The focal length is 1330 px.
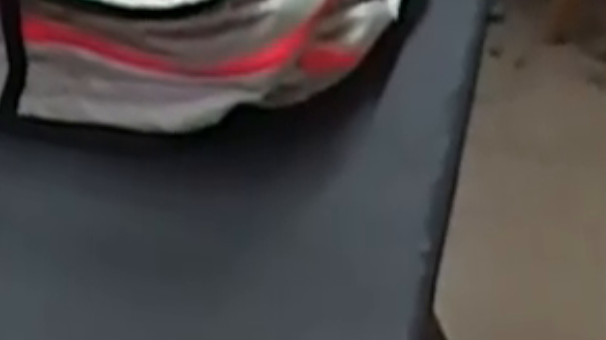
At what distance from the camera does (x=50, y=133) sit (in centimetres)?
70.8

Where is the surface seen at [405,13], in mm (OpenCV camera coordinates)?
(72, -110, 942)

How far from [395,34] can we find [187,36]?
21.9 centimetres

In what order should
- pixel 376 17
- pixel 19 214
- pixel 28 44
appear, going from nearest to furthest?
pixel 19 214 < pixel 28 44 < pixel 376 17

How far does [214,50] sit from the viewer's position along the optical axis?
2.222ft

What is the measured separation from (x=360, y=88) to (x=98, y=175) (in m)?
0.191

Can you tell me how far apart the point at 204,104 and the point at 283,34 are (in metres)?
0.056

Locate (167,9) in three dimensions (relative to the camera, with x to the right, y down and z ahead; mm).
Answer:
(-67, -79, 651)

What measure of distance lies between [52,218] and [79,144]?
0.086 meters

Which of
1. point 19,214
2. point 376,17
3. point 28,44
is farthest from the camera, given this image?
point 376,17

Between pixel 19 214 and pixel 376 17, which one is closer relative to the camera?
pixel 19 214

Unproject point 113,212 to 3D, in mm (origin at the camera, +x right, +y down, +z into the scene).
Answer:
(-93, 21, 643)

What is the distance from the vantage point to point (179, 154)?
69.3cm

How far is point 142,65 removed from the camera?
681mm

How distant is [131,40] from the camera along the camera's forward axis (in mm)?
664

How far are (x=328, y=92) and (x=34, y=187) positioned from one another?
0.201m

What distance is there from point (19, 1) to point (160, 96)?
0.088m

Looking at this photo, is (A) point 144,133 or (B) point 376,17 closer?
(A) point 144,133

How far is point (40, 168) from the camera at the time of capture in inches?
26.35

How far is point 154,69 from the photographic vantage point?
0.683 metres

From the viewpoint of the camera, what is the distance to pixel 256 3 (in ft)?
2.187

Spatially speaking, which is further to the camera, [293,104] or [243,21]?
[293,104]

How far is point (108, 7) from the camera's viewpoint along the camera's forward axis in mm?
657
